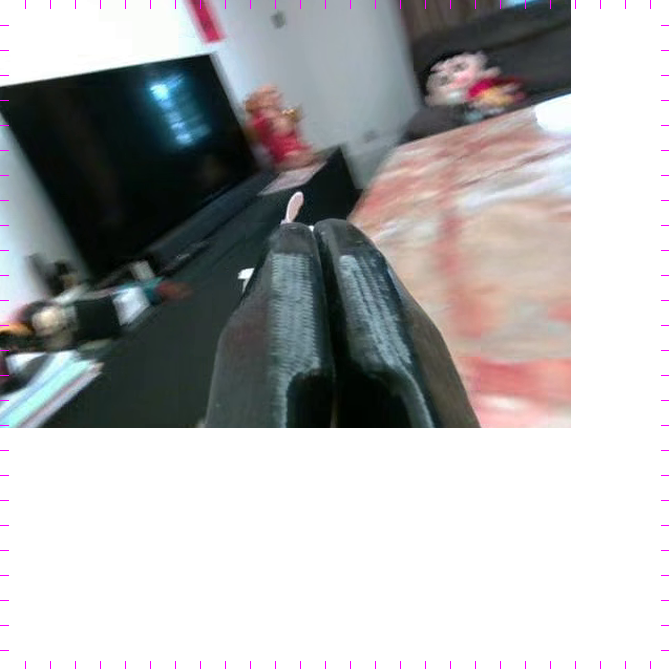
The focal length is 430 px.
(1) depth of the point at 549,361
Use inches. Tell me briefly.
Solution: 10.6 inches or so.
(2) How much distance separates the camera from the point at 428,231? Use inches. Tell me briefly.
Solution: 19.7 inches or so.
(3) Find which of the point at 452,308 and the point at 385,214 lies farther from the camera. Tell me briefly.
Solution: The point at 385,214 is deeper.
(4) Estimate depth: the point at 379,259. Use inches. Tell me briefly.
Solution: Around 2.9 inches.
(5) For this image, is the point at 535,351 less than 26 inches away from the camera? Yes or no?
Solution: Yes.
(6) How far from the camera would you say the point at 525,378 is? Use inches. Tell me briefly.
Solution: Its depth is about 10.4 inches.
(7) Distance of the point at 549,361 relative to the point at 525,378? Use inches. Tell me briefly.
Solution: About 0.8 inches.
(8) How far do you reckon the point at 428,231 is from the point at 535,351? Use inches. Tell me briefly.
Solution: 9.1 inches
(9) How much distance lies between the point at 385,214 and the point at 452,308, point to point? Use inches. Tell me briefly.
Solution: About 10.2 inches, straight-line.
